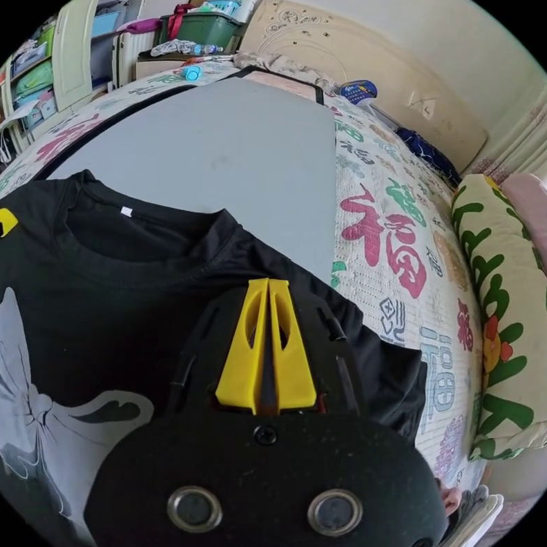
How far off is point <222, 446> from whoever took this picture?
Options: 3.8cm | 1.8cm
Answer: 3.8cm
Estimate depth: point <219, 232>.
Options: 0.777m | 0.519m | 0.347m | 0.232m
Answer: 0.232m
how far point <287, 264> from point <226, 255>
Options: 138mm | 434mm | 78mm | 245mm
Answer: 78mm
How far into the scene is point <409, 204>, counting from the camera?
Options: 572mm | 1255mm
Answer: 572mm
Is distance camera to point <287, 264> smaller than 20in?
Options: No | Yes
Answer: Yes
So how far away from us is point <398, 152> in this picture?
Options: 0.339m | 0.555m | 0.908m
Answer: 0.908m
